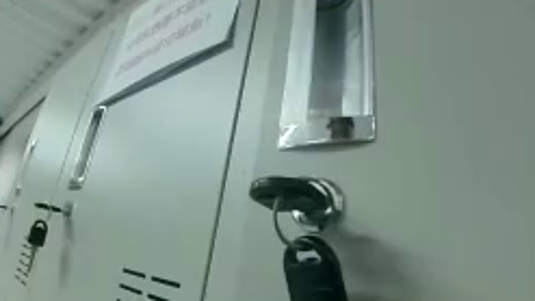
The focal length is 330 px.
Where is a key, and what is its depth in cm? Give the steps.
Pixel: (312, 267)
Opposite edges: (286, 285), (341, 274)
Size in the image = √((341 - 286)² + (285 - 274)²) = 56 px
True size ≈ 2.0 cm
Distance from the camera = focal length · true size / size in the image = 330 · 2.0 / 56 = 11.8 cm
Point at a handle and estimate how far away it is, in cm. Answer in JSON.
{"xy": [330, 61], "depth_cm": 15.8}
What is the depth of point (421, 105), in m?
0.12
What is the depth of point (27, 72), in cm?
265.4
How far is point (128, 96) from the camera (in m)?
0.31
